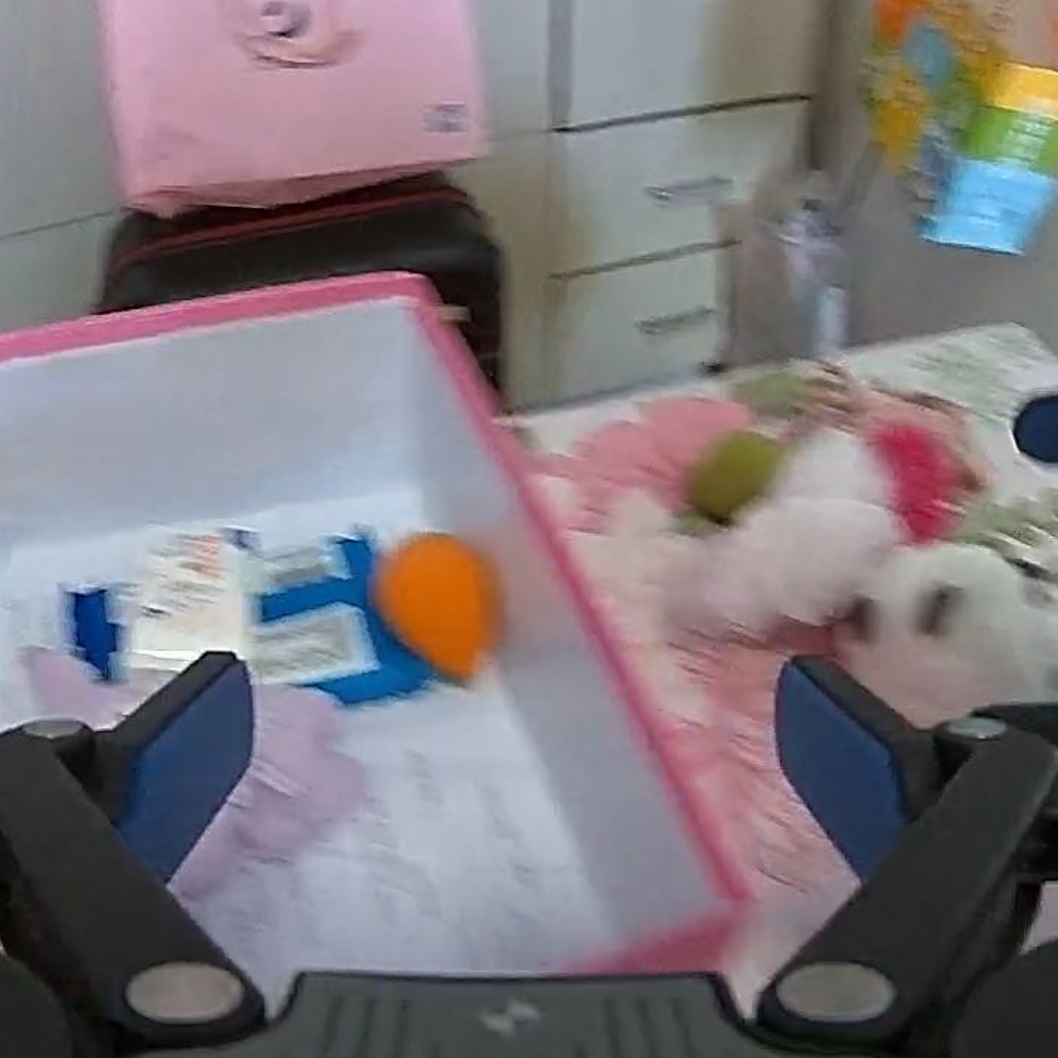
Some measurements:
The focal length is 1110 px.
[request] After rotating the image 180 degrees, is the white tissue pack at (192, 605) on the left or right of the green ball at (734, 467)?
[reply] right
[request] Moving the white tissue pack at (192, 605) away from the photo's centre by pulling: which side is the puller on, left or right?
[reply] left
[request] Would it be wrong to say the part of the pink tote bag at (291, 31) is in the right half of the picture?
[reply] yes
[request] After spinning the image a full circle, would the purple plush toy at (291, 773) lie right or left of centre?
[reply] left
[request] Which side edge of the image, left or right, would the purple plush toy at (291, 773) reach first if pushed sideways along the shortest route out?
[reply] left
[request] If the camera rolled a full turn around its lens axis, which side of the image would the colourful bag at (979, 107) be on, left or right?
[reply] right
